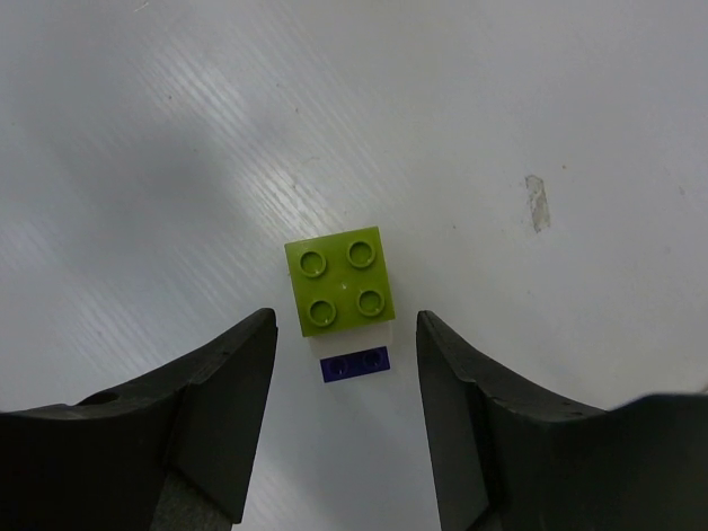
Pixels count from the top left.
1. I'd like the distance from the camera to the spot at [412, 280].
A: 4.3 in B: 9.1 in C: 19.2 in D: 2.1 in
B
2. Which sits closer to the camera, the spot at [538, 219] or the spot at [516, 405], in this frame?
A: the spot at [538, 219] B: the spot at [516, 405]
B
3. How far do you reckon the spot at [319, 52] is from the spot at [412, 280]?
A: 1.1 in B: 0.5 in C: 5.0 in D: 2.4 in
C
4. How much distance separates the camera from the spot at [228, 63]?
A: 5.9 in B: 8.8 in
B
